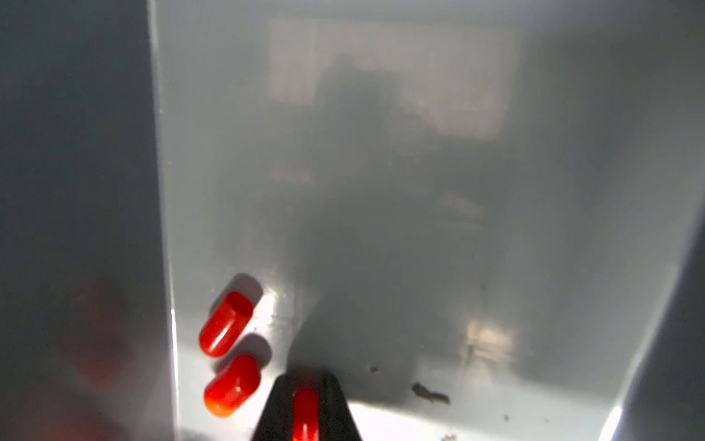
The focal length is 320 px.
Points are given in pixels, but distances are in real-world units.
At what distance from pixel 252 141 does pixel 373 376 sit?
0.07 meters

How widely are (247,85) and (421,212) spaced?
0.05m

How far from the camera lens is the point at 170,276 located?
3.49 inches

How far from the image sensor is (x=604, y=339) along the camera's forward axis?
0.09 meters

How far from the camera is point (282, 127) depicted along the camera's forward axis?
0.08m

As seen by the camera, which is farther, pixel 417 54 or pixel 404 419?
pixel 404 419

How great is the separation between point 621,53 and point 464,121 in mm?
31

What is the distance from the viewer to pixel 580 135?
0.08 meters

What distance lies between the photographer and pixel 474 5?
6.9 cm

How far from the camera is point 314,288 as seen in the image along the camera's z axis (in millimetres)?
88

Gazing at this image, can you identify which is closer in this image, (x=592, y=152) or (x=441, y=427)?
(x=592, y=152)

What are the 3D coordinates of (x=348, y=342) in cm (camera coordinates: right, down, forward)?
(-0.2, 3.2, 9.2)

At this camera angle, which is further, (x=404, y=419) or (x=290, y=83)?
(x=404, y=419)

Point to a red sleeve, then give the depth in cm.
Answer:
(304, 419), 9.3 cm

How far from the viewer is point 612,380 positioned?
9.2 centimetres

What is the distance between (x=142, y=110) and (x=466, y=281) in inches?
3.53

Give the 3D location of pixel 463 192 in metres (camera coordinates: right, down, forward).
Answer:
(0.026, -0.006, 0.080)

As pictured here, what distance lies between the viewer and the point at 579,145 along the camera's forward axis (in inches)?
3.01
